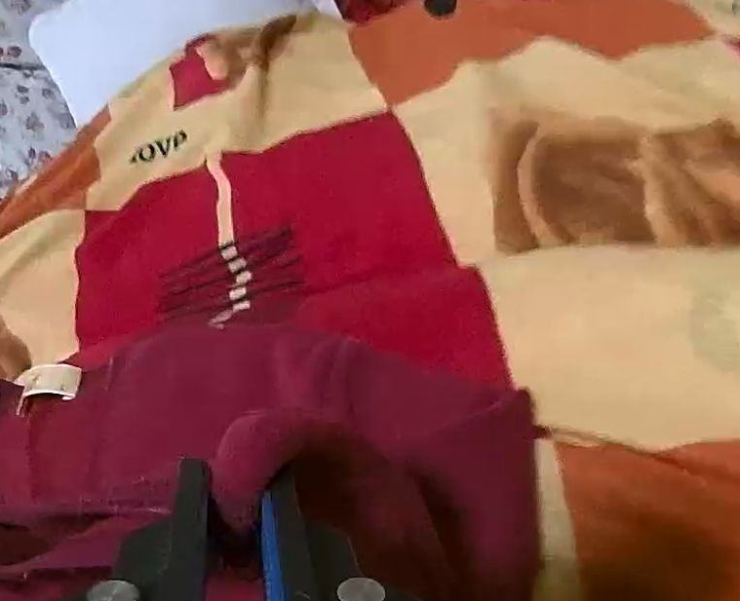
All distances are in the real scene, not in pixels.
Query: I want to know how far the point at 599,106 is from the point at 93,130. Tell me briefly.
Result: About 42.2 centimeters.
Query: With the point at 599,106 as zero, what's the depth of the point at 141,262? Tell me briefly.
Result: 7.9 centimeters farther.
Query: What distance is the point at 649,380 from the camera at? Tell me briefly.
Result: It's roughly 19.0 centimeters from the lens.
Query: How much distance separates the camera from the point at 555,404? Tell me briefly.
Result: I'd say 19.8 centimeters.
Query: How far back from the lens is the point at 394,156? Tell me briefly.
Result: That's 33.9 centimeters.
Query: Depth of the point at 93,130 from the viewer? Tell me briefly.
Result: Looks like 48.9 centimeters.
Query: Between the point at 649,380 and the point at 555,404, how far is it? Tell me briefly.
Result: They're about 3.5 centimeters apart.
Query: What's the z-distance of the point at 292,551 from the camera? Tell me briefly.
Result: 8.9 centimeters.
